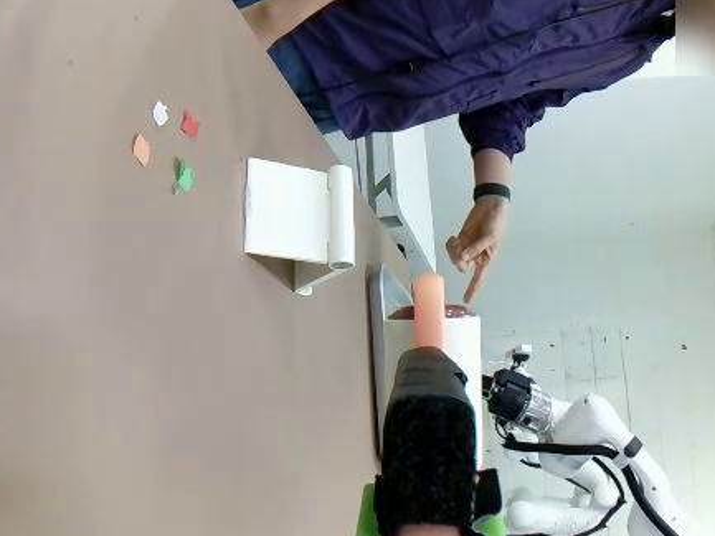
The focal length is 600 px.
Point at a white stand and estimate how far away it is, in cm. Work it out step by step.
Location: (296, 206)
Edge pixels: (245, 226), (354, 226)
Span in pixels = 354 − 245 = 109 px
True span ≈ 10.9 cm
Distance from the camera = focal length × true span ÷ span in pixels = 600 × 10.9 ÷ 109 = 60.0 cm
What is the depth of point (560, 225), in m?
4.053
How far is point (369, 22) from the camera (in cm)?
81.0
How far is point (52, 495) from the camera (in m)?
0.278
